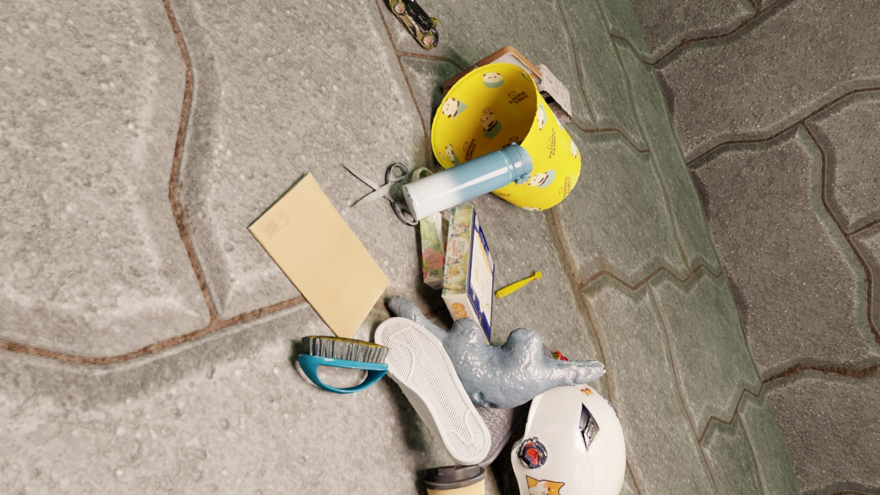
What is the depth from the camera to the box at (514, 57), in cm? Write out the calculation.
Opposite edges: (443, 82), (571, 115)
True span across the line of sight ≈ 28.6 cm
Span in pixels = √((571 - 443)² + (115 - 82)²) = 132 px
Focal length ≈ 630 px
Distance = focal length × true span / span in pixels = 630 × 28.6 / 132 = 136.5 cm
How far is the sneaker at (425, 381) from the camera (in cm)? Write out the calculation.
Opposite edges: (385, 320), (486, 457)
True span across the line of sight ≈ 24.6 cm
Span in pixels = √((486 - 385)² + (457 - 320)²) = 170 px
Distance = focal length × true span / span in pixels = 630 × 24.6 / 170 = 91.2 cm
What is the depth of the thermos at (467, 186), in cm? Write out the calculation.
Opposite edges: (406, 204), (530, 157)
True span across the line of sight ≈ 22.4 cm
Span in pixels = √((530 - 406)² + (204 - 157)²) = 133 px
Distance = focal length × true span / span in pixels = 630 × 22.4 / 133 = 106.1 cm
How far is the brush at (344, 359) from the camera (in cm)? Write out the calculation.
Opposite edges: (297, 358), (387, 371)
True span across the line of sight ≈ 12.0 cm
Span in pixels = √((387 - 297)² + (371 - 358)²) = 91 px
Distance = focal length × true span / span in pixels = 630 × 12.0 / 91 = 83.1 cm
